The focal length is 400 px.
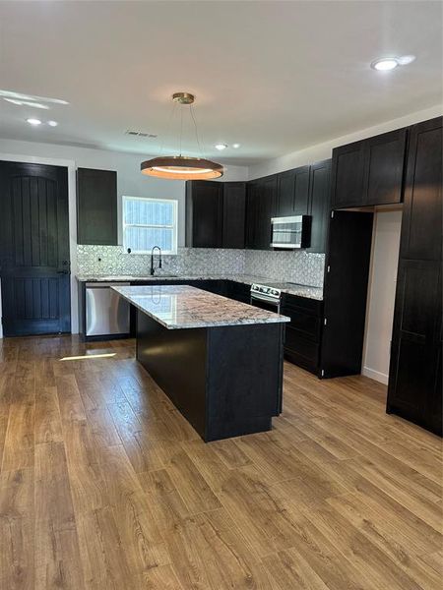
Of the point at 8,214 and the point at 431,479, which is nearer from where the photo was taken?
the point at 431,479

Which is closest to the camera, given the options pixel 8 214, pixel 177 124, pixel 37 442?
pixel 37 442

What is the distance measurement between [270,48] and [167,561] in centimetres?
305

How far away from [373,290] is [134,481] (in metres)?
3.28

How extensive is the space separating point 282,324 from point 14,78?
2950 mm

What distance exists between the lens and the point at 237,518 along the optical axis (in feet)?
7.08

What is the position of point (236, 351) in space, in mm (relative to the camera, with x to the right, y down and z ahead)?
(113, 418, 2930)

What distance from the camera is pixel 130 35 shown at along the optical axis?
99.1 inches

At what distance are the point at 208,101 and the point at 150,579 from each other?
3594 mm

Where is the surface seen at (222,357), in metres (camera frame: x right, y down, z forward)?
(0.01, 0.46, 2.89)

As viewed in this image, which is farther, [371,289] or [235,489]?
[371,289]

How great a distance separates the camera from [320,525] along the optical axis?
212 cm

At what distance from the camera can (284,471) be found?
2.62 m

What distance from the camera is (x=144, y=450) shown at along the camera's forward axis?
2809 millimetres

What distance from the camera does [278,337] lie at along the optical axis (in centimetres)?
307

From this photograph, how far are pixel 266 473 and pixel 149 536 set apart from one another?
880 mm

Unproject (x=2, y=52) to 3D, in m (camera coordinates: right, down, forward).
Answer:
(-1.54, -1.71, 2.80)

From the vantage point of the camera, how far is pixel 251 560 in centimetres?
187

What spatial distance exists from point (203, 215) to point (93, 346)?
2.65m

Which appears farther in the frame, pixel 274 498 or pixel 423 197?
pixel 423 197

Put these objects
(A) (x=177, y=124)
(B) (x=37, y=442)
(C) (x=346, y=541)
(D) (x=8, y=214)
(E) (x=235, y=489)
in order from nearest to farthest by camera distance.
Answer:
(C) (x=346, y=541), (E) (x=235, y=489), (B) (x=37, y=442), (A) (x=177, y=124), (D) (x=8, y=214)

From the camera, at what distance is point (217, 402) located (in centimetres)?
292

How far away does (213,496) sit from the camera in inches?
92.4
